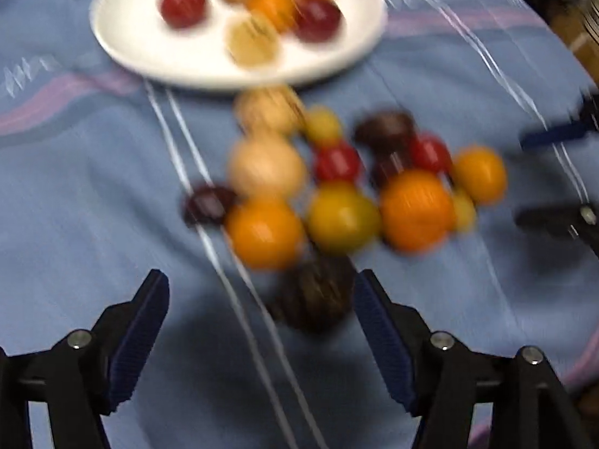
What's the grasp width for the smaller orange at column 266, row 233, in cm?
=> I'd estimate 3.9 centimetres.
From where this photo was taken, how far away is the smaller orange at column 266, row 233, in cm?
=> I'd estimate 16.2 centimetres.
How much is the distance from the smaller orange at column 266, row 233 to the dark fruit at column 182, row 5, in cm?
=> 19.1 centimetres
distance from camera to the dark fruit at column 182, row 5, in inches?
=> About 9.1 inches from the camera.
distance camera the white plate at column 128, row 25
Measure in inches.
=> Depth: 9.9 inches.
